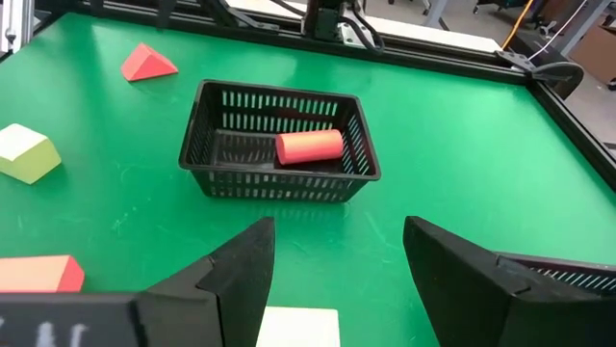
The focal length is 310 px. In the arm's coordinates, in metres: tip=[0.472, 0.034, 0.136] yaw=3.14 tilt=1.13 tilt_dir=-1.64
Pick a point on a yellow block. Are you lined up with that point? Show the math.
Yellow block: at (296, 326)
Going straight down, the gripper lands at: (306, 326)
Error right in the image: about -0.006 m
Error up in the image: about 0.000 m
Image right, in the arm's axes = (cos(yaw), sin(yaw)) = (cos(3.14), sin(3.14)) = (-1.000, 0.002)
Image up, in the arm's axes = (-sin(yaw), cos(yaw)) = (-0.002, -1.000)
Move = error right * image right + error up * image up = -0.006 * (-1.000, 0.002) + 0.000 * (-0.002, -1.000) = (0.006, 0.000) m
New position = tip + move = (0.472, 0.034) + (0.006, 0.000) = (0.478, 0.034) m
Length of the move = sqrt(0.006^2 + 0.000^2) = 0.006 m
Lined up (within 0.02 m)? 0.006 < 0.02, so yes
